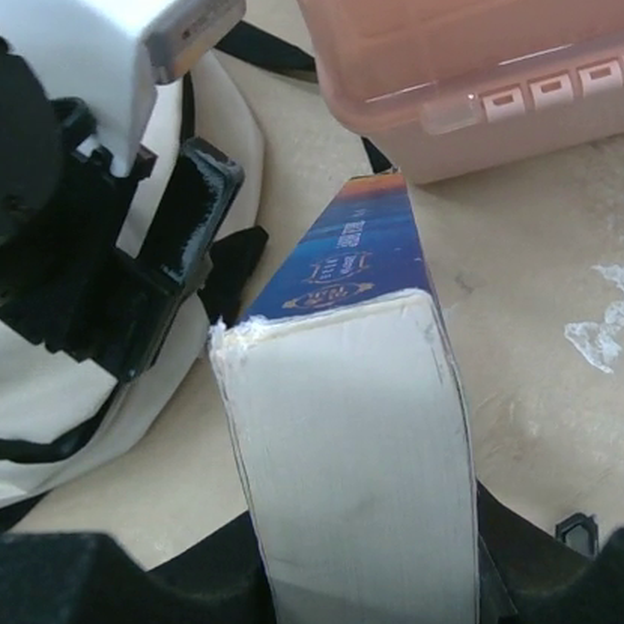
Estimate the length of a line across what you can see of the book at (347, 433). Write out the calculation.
Real span ~ 2.6 cm
Opposite edges: (236, 461), (464, 405)
Apparent span = sqrt((464 - 236)**2 + (461 - 405)**2) = 235 px
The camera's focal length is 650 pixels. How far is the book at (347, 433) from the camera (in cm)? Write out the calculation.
Depth = focal length * real span / apparent span = 650 * 2.6 / 235 = 7.2 cm
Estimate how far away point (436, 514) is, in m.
0.073
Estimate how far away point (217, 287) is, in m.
0.376
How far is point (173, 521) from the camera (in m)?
0.382
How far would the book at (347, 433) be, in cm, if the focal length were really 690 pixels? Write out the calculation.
Depth = focal length * real span / apparent span = 690 * 2.6 / 235 = 7.6 cm
